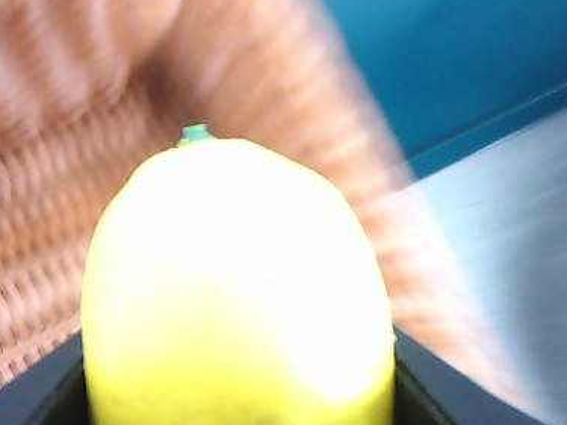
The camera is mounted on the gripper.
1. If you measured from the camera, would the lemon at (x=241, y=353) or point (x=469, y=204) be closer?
From the camera's viewpoint, the closer of the lemon at (x=241, y=353) and point (x=469, y=204) is the lemon at (x=241, y=353).
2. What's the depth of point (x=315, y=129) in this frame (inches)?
In this image, the depth of point (x=315, y=129) is roughly 8.8 inches.
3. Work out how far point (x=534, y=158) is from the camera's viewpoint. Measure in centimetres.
Point (x=534, y=158) lies at roughly 30.7 centimetres from the camera.
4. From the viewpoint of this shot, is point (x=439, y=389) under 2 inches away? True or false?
False.
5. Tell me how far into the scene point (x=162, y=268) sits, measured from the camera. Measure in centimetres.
Point (x=162, y=268) sits 9.0 centimetres from the camera.
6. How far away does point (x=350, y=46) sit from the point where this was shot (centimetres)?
Point (x=350, y=46) lies at roughly 29.4 centimetres from the camera.
